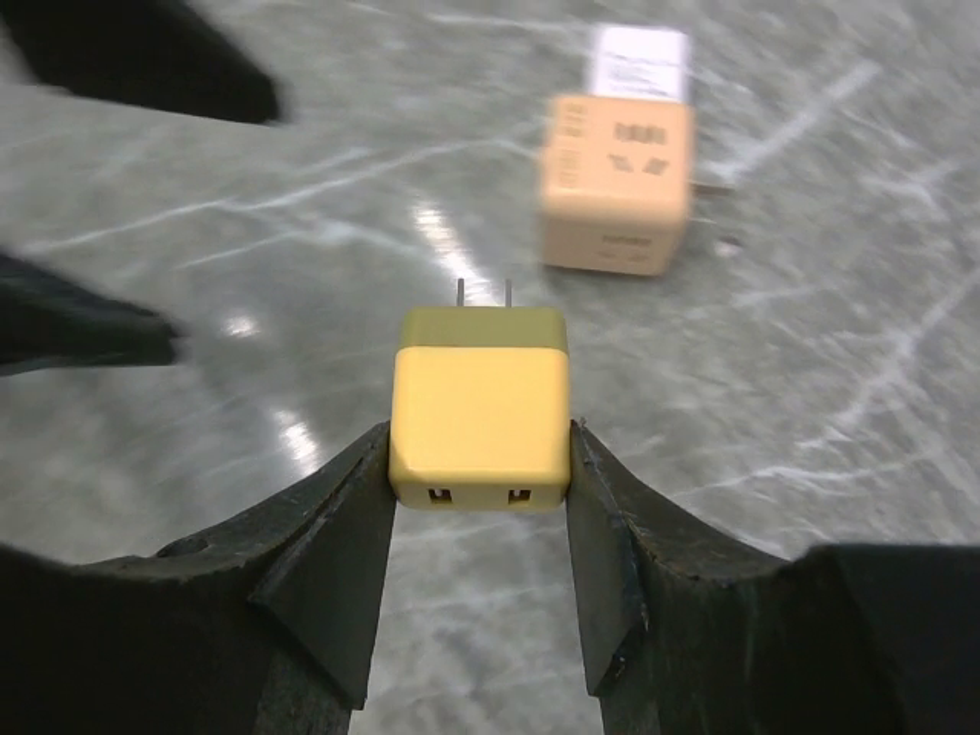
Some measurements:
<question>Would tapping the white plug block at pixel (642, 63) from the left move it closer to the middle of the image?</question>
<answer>no</answer>
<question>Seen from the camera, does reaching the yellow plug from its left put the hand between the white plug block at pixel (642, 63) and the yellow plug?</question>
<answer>no</answer>
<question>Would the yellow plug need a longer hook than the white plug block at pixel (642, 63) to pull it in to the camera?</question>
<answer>no</answer>
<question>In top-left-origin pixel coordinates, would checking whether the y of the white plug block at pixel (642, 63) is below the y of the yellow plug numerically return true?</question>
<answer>yes</answer>
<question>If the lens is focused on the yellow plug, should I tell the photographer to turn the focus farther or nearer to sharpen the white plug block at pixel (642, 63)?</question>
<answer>farther</answer>
